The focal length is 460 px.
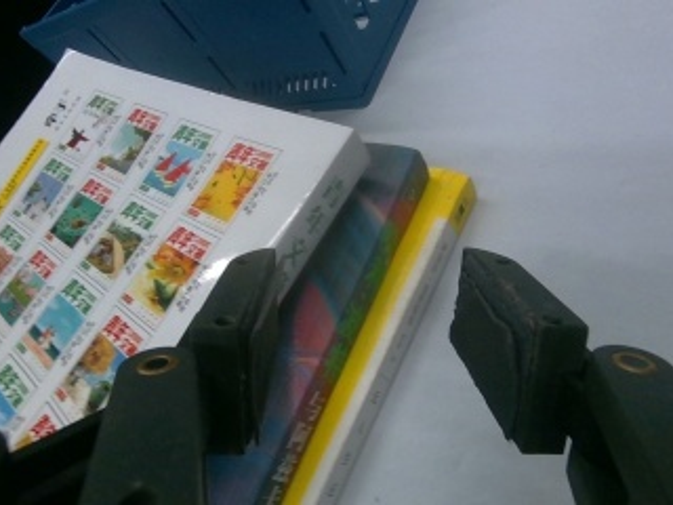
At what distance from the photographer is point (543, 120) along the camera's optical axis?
184 mm

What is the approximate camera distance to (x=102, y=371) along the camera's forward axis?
0.521ft

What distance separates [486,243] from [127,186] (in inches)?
5.75

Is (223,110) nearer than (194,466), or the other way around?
(194,466)

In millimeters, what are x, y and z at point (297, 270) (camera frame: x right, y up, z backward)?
(-13, -6, -152)

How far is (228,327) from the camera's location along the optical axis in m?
0.07

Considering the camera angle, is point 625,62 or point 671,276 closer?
point 671,276

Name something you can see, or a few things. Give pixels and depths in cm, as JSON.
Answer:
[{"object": "yellow-edged book", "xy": [413, 274], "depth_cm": 16.1}, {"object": "dark colourful book", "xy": [345, 285], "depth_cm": 15.1}, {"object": "blue three-slot file holder", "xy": [240, 43], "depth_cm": 23.7}]

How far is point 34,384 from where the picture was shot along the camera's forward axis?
17.2 centimetres

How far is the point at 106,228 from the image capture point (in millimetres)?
185

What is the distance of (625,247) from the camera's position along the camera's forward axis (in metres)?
0.15

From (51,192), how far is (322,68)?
0.474 ft

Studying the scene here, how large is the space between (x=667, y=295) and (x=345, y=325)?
0.10 meters

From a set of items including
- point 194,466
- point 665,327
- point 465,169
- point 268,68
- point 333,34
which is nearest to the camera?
point 194,466

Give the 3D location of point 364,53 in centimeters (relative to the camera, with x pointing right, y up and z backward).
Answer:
(1.4, 10.1, -23.3)

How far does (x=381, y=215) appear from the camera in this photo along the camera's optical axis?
157 mm

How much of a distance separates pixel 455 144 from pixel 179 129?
0.12 metres

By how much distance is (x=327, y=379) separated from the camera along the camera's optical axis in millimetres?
148
